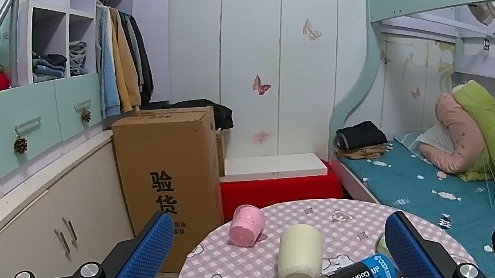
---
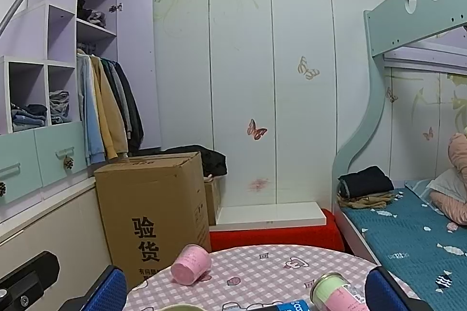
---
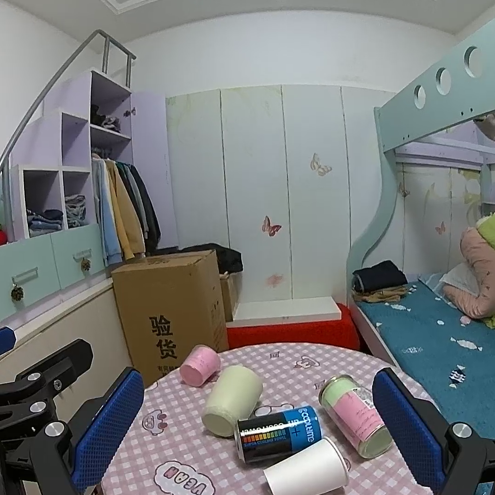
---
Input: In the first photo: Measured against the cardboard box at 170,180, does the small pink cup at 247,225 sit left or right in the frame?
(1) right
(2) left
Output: (1) right
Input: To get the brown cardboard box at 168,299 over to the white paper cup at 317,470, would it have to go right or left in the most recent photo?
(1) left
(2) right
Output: (2) right
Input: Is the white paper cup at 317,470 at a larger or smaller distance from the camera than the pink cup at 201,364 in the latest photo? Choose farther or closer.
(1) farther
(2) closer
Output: (2) closer
